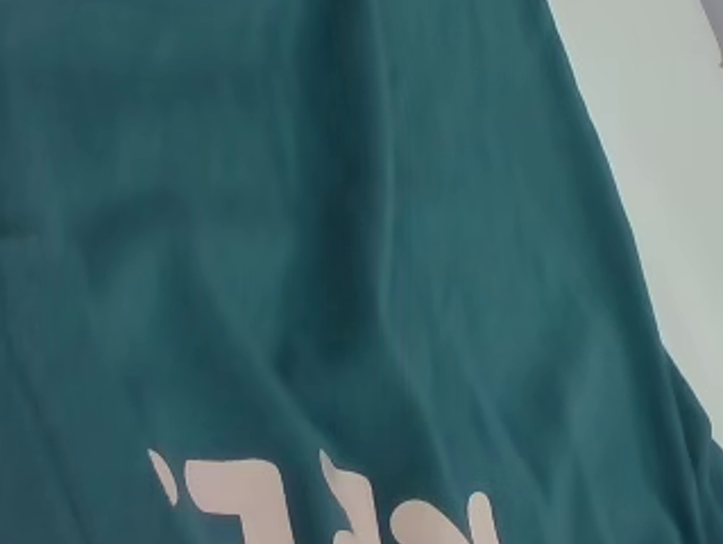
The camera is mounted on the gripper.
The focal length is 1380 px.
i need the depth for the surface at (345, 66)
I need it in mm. 445 mm
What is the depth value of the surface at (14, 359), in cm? 28 cm
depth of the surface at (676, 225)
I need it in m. 0.67 m
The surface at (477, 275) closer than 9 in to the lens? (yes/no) no
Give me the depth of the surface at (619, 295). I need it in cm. 54 cm
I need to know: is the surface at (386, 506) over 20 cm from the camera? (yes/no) yes
